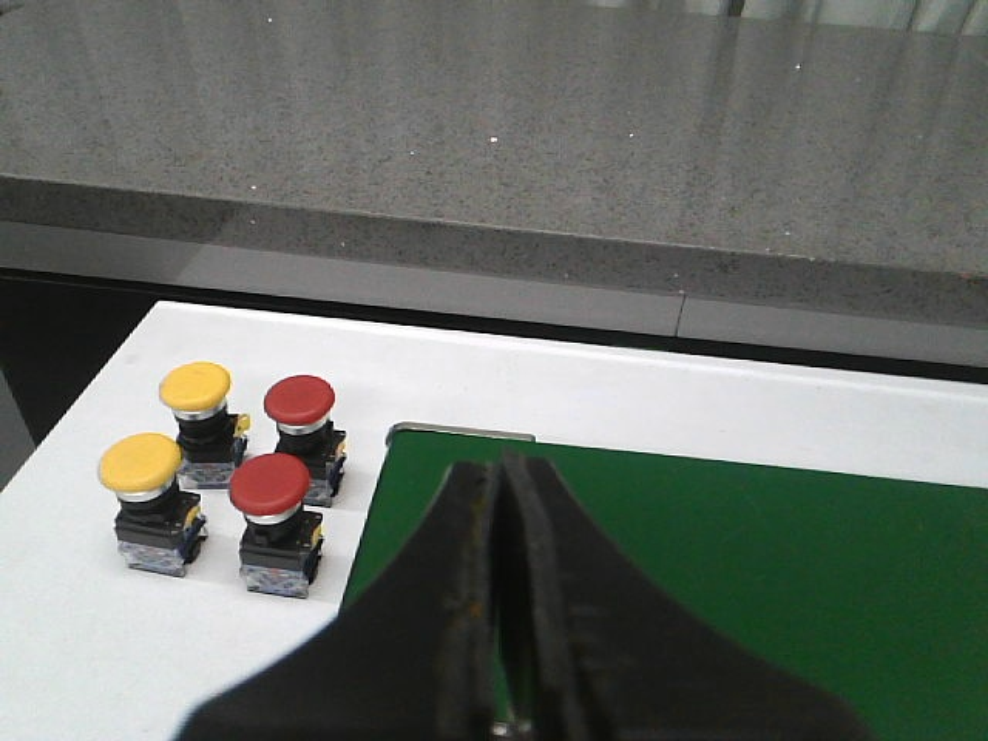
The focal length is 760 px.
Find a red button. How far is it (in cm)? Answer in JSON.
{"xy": [269, 485], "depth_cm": 36.7}
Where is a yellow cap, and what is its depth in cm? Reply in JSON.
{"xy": [142, 462], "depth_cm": 37.5}
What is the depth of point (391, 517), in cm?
36.2
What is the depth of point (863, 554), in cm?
35.5
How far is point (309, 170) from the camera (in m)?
0.593
